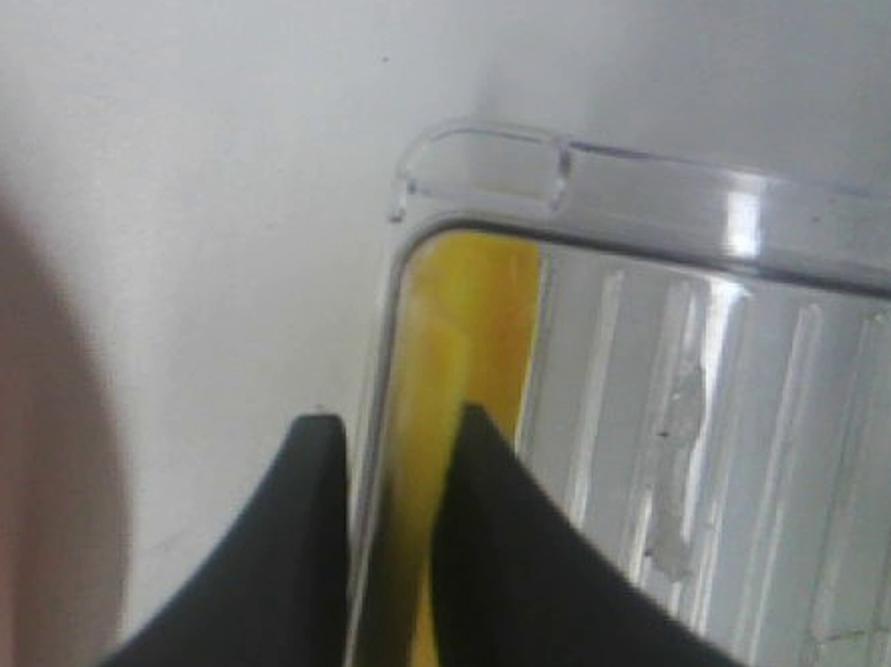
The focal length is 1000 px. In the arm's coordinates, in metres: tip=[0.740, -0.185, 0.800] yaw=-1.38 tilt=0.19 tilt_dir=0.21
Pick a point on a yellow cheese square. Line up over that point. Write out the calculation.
Yellow cheese square: pixel (479, 308)
Where the gripper would land: (367, 340)
Offset right in the image ≈ 0.019 m
Offset up in the image ≈ 0.008 m
Image right, in the arm's axes = (cos(yaw), sin(yaw)) = (cos(-1.38), sin(-1.38)) = (0.190, -0.982)
Image up, in the arm's axes = (-sin(yaw), cos(yaw)) = (0.982, 0.190)
Move = offset right × image right + offset up × image up = 0.019 × (0.190, -0.982) + 0.008 × (0.982, 0.190) = (0.011, -0.017) m
New position = tip + move = (0.740, -0.185) + (0.011, -0.017) = (0.751, -0.202) m
Length of the move = √(0.011² + (-0.017)²) = 0.02025 m
Already lined up (within 0.02 m)? 0.02025 ≥ 0.02, so no
